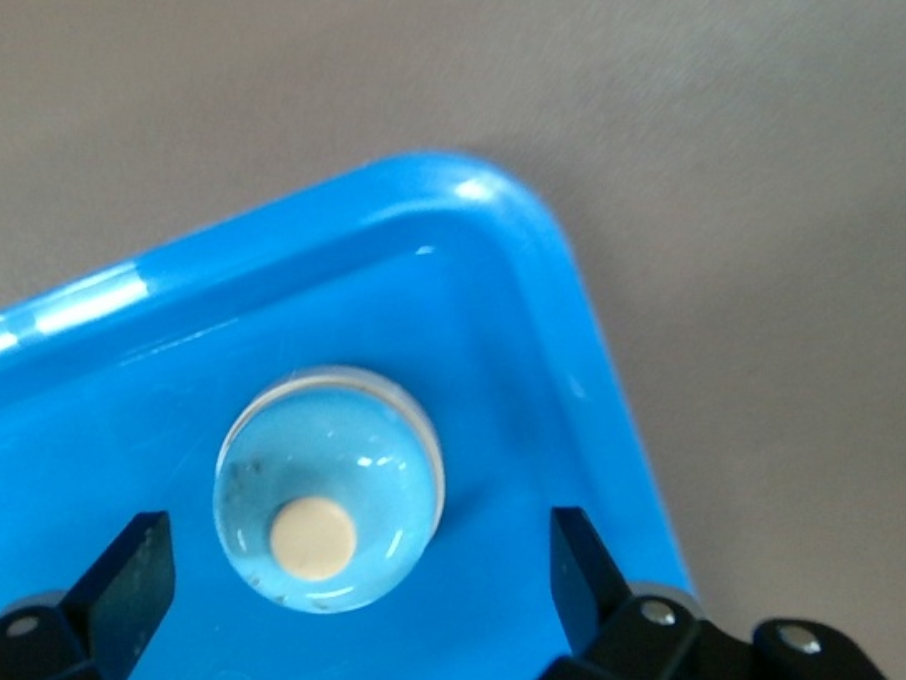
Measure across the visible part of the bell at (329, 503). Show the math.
Actual size ~ 6.3 cm
Opposite edges: (329, 366), (329, 612)
Size in pixels = 612 - 366 = 246 px
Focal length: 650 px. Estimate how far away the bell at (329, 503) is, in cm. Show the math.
Distance from the camera = focal length * actual size / size in pixels = 650 * 6.3 / 246 = 16.6 cm
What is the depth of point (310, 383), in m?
0.177
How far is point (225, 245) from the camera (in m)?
0.155
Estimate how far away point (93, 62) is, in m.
0.186
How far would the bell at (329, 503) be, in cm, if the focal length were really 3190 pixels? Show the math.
Distance from the camera = focal length * actual size / size in pixels = 3190 * 6.3 / 246 = 81.7 cm
